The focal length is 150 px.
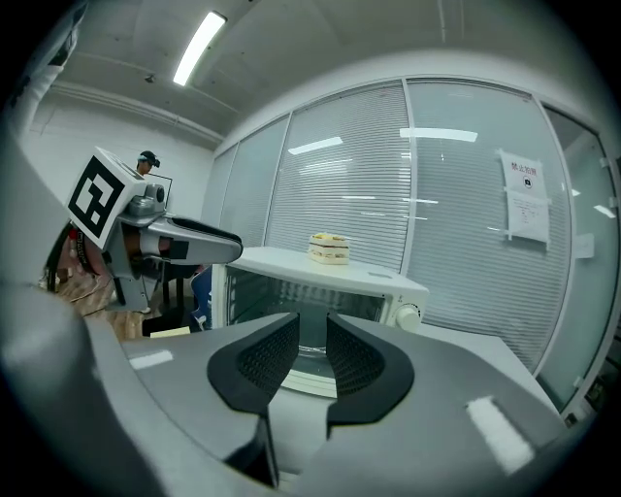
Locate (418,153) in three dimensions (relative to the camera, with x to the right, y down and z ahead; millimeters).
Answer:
(588, -493, 623)

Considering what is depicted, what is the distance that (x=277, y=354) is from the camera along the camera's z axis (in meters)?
0.079

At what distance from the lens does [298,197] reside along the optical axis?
107.5 centimetres

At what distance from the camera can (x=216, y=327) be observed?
10.61 inches

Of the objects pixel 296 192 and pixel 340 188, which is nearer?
pixel 340 188

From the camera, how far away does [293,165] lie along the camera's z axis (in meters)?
1.134

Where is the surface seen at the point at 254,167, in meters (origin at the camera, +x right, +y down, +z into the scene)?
(-0.635, -0.850, 1.467)

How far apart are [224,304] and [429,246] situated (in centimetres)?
83.3

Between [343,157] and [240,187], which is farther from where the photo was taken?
[240,187]

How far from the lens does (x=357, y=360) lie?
68 mm

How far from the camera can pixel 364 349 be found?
0.065 metres

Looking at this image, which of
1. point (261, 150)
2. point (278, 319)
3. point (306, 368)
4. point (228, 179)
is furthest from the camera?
point (228, 179)

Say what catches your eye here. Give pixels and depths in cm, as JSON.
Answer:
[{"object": "oven", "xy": [330, 277], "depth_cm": 23.2}]

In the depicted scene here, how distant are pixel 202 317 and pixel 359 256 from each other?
3.404 ft

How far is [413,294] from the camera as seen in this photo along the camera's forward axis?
20.9 cm

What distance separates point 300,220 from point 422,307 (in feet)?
3.049

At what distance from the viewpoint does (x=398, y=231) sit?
686 millimetres

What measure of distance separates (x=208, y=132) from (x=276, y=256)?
3.322m
